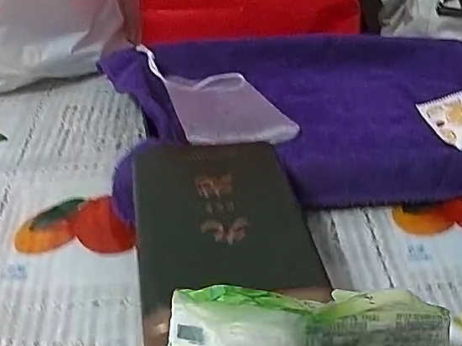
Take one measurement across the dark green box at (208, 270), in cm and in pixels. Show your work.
Real size: about 7.7 cm
Edges: (139, 277), (321, 260)
Size in the image = sqrt((321 - 139)^2 + (277 - 260)^2) = 183 px
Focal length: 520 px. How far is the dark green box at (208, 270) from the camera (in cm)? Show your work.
Depth = focal length * real size / size in the image = 520 * 7.7 / 183 = 21.9 cm
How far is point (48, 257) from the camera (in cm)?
28.6
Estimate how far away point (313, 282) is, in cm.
20.9
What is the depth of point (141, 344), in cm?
25.0
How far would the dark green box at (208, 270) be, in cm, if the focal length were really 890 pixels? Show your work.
Depth = focal length * real size / size in the image = 890 * 7.7 / 183 = 37.4 cm
